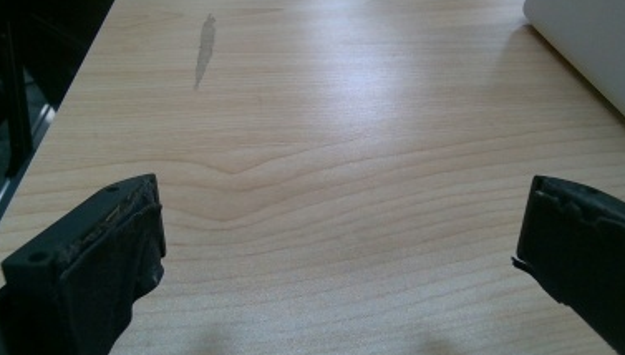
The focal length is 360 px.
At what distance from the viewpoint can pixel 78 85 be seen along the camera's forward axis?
199 millimetres

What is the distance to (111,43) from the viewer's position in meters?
0.230

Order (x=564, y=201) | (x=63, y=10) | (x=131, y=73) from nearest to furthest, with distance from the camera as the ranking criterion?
1. (x=564, y=201)
2. (x=131, y=73)
3. (x=63, y=10)

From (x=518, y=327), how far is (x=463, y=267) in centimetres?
2.4

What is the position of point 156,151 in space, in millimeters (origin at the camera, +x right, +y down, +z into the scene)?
(-73, -12, 166)

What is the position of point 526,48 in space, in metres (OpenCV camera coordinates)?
(0.141, -0.085, 0.240)

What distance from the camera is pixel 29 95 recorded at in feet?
3.821

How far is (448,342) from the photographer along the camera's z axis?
4.45 inches

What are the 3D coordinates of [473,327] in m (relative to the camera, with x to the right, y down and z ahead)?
(0.052, 0.049, 0.116)

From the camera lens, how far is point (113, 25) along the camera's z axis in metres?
0.248

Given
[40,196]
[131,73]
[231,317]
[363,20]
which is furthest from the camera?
[363,20]

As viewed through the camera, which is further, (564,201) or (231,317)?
(231,317)

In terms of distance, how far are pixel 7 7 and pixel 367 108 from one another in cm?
118.3

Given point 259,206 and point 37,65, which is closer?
point 259,206

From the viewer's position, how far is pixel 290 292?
0.401ft

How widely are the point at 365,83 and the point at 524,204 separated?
0.104 meters

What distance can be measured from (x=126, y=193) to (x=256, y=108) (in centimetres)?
12.0

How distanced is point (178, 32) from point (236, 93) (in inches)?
3.36

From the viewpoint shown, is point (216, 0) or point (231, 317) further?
point (216, 0)

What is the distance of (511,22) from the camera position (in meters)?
0.266

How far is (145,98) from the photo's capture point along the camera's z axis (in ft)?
0.631

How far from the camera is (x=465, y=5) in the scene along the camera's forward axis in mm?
285

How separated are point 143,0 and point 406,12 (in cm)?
20.3
